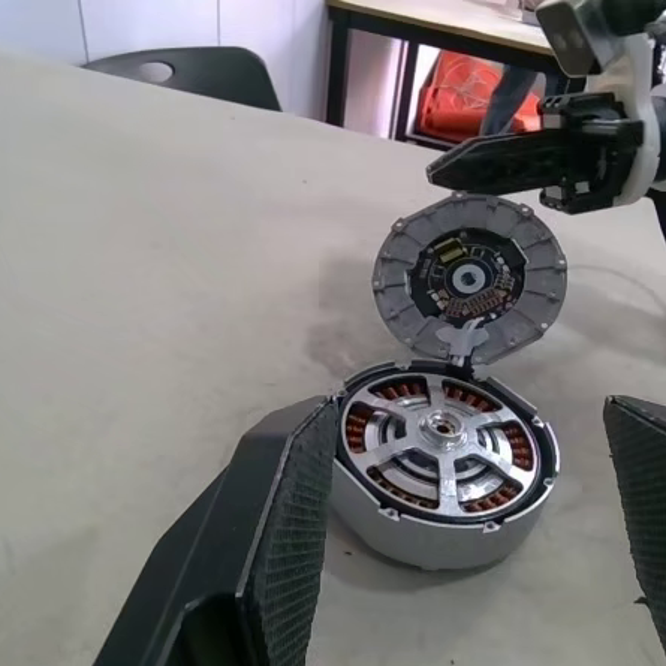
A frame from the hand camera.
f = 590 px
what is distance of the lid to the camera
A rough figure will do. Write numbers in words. Two hundred sixty-two millimetres.
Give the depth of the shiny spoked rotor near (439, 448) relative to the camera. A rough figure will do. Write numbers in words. Two hundred eleven millimetres.
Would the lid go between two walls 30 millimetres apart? No.
